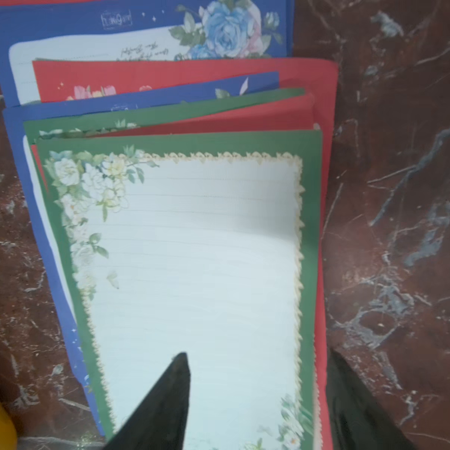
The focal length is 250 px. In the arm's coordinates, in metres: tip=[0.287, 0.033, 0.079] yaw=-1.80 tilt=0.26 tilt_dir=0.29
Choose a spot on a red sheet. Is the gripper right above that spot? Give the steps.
Red sheet: pixel (311, 74)
Spot straight below the gripper: (272, 282)
Gap right in the image ≈ 0.018 m
Gap up in the image ≈ 0.108 m
Image right, in the arm's axes = (cos(yaw), sin(yaw)) = (cos(-1.80), sin(-1.80)) = (-0.227, -0.974)
Image up, in the arm's axes = (-sin(yaw), cos(yaw)) = (0.974, -0.227)
Move = gap right × image right + gap up × image up = 0.018 × (-0.227, -0.974) + 0.108 × (0.974, -0.227) = (0.101, -0.042) m
New position = tip + move = (0.287, 0.033) + (0.101, -0.042) = (0.388, -0.009) m
Length of the move = √(0.101² + (-0.042)²) = 0.109 m
Lined up (within 0.02 m)? 0.109 ≥ 0.02, so no
